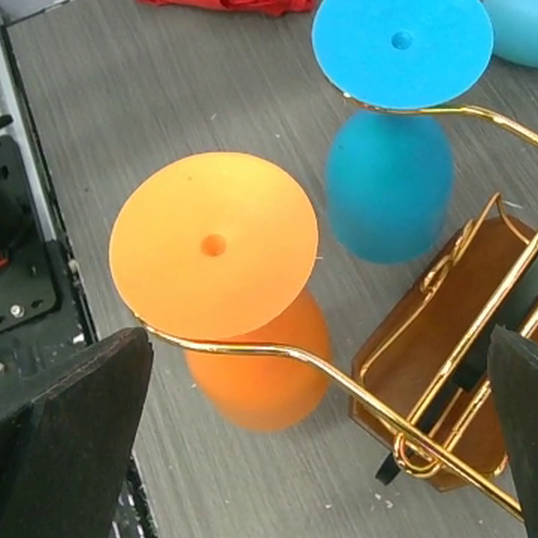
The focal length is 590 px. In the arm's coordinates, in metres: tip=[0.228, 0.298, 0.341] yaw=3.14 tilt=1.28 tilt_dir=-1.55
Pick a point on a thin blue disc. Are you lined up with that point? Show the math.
Thin blue disc: pixel (401, 30)
Where the gripper would land, going straight down: (329, 387)
Gap right in the picture ≈ 0.032 m
Gap up in the picture ≈ 0.150 m
Picture right, in the arm's axes = (cos(yaw), sin(yaw)) = (cos(3.14), sin(3.14)) = (-1.000, 0.002)
Picture up, in the arm's axes = (-sin(yaw), cos(yaw)) = (-0.002, -1.000)
Move = gap right × picture right + gap up × picture up = 0.032 × (-1.000, 0.002) + 0.150 × (-0.002, -1.000) = (-0.032, -0.150) m
Target = tip + move = (0.228, 0.298) + (-0.032, -0.150) = (0.196, 0.148) m
Length of the move = √((-0.032)² + (-0.150)²) = 0.153 m
Lined up (within 0.02 m)? 0.153 ≥ 0.02, so no
